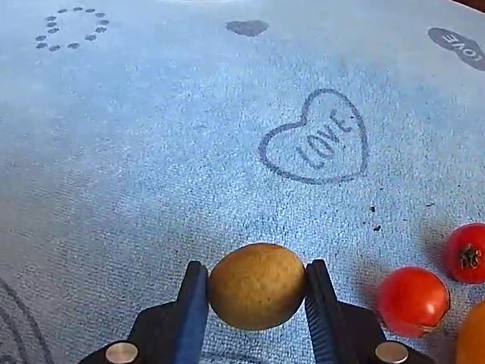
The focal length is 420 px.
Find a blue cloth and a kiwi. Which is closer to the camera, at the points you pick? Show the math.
Blue cloth: pixel (29, 181), depth ≈ 17.5 cm
Kiwi: pixel (258, 286), depth ≈ 11.2 cm
Compare the depths: 11.2 < 17.5
Answer: kiwi
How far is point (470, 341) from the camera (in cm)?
13.2
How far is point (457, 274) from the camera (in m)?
0.169
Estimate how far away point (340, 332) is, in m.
0.086
